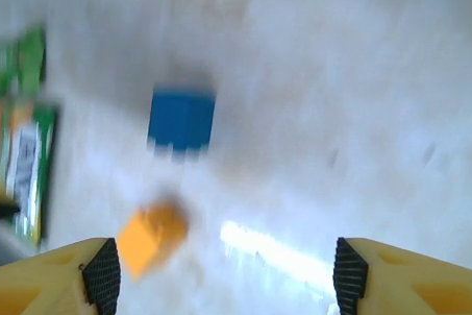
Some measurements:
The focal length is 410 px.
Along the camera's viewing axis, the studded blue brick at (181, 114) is 27.0 cm out.
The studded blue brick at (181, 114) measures 4.3 cm across.
